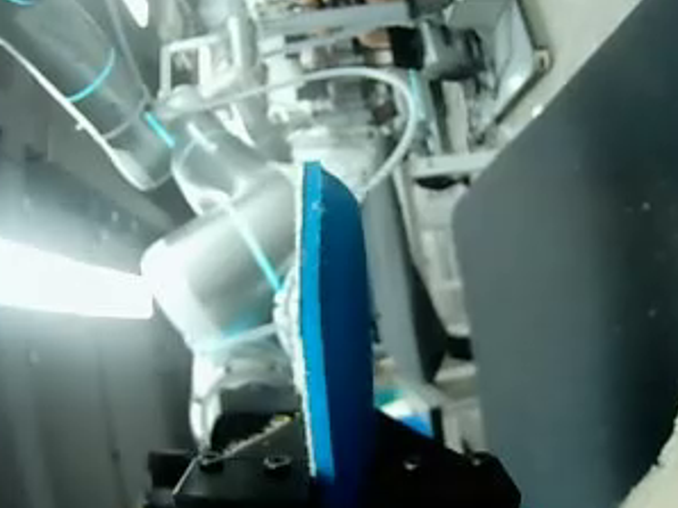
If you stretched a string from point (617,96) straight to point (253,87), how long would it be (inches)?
about 50.2 inches
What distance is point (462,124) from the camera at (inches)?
about 106.1 inches
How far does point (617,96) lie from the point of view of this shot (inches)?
about 9.7 inches
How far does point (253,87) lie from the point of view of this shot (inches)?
about 54.2 inches
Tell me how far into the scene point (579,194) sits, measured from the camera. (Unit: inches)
about 12.5 inches
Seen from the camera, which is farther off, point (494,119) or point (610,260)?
point (494,119)
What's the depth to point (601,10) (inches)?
about 46.0 inches
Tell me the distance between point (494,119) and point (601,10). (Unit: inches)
about 37.6 inches
